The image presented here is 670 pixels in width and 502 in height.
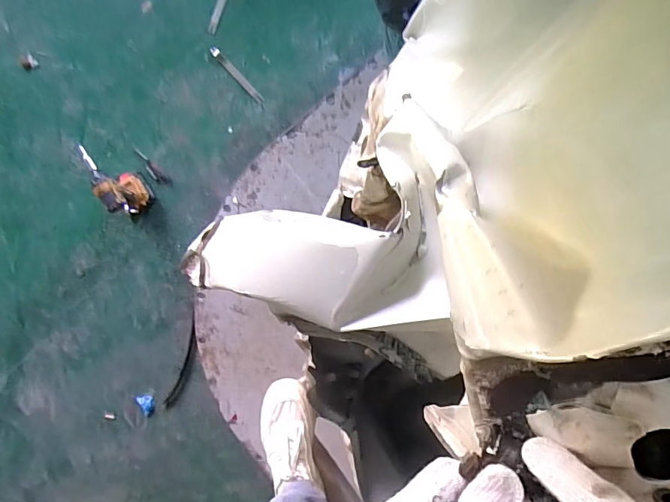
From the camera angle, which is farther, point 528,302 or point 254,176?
point 254,176

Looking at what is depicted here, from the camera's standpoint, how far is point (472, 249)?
275 mm

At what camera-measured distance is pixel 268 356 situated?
57.60 inches

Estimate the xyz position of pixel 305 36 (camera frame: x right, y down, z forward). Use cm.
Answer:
(-9.2, -66.3, 143.3)

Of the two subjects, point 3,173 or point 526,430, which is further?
point 3,173

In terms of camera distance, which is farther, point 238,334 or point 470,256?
point 238,334

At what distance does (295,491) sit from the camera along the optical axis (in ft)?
2.588

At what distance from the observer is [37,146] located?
1.499 meters

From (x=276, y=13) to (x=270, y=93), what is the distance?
0.233 meters

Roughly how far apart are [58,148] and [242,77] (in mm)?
651

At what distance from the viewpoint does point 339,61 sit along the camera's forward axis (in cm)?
145.7

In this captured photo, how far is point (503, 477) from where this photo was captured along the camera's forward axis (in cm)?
26.1

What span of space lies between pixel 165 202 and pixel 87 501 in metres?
1.167

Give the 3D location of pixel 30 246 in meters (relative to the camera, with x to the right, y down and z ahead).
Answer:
(-1.027, -0.014, 1.562)

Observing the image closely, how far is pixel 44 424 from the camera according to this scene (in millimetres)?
1643

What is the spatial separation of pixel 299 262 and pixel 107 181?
1153 mm

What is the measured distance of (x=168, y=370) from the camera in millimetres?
1614

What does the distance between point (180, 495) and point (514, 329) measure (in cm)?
179.5

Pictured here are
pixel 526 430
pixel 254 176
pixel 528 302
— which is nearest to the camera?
pixel 528 302

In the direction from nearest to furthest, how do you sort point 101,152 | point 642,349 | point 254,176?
point 642,349 < point 254,176 < point 101,152

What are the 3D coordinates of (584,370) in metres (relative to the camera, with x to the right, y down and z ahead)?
(0.130, 0.063, 0.242)

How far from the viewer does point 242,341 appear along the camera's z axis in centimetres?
147.6

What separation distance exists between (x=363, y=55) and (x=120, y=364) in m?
1.345
